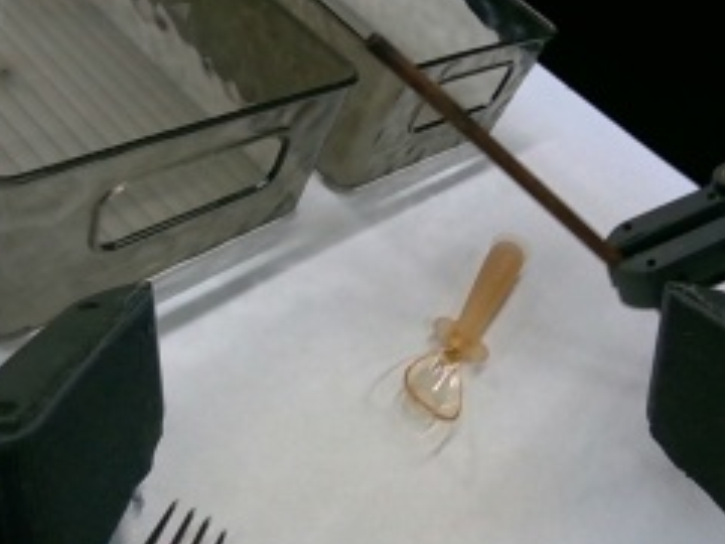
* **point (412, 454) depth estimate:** 25 cm
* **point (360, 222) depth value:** 33 cm
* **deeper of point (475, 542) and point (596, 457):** point (596, 457)
